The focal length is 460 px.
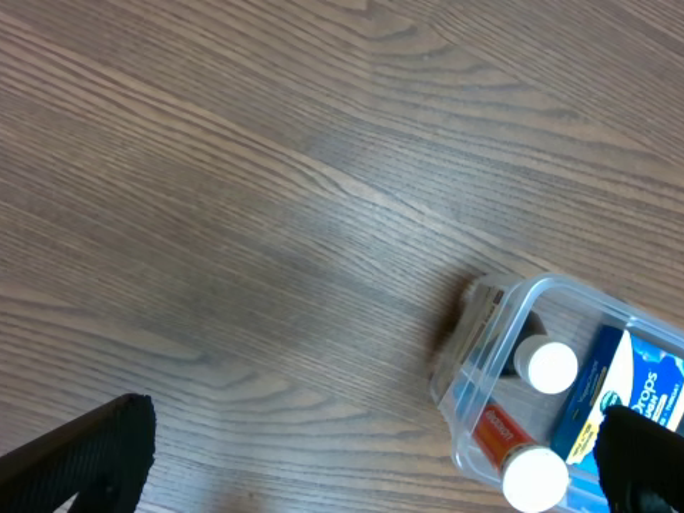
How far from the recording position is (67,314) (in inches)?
13.06

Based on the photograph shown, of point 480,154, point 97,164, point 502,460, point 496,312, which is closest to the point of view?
point 502,460

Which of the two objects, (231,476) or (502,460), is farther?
(231,476)

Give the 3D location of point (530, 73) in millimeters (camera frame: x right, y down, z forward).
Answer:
(147, -143, 350)

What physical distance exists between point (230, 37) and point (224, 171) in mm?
93

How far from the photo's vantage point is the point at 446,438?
0.368 meters

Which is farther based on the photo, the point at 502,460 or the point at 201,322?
the point at 201,322

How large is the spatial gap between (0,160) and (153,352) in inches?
6.37

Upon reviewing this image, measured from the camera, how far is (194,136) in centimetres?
33.0

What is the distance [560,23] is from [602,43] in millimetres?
39

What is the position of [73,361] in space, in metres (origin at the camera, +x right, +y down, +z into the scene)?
(-0.187, 0.073, 0.335)

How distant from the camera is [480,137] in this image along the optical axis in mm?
350

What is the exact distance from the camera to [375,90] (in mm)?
339

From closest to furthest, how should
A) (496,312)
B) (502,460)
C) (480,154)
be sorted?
1. (502,460)
2. (496,312)
3. (480,154)

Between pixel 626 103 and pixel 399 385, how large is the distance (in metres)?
0.292

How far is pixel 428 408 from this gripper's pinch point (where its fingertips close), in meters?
0.289

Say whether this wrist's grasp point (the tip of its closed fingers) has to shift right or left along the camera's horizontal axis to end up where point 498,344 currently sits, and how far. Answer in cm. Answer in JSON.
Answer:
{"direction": "right", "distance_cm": 8.9}

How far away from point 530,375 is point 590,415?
5.50 inches

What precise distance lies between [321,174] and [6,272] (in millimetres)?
223

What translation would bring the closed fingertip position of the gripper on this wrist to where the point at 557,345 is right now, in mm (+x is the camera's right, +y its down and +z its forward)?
(115, 16, 155)

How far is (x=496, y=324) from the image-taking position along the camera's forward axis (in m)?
0.291

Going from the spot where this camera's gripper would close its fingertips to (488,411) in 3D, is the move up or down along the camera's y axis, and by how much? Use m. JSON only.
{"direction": "down", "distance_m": 0.066}

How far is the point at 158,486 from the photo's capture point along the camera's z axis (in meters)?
0.347

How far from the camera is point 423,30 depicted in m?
0.339

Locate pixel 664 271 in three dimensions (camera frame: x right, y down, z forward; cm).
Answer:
(27.6, 1.3, 37.5)

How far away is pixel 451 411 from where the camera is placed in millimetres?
309

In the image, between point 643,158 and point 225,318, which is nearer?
point 225,318
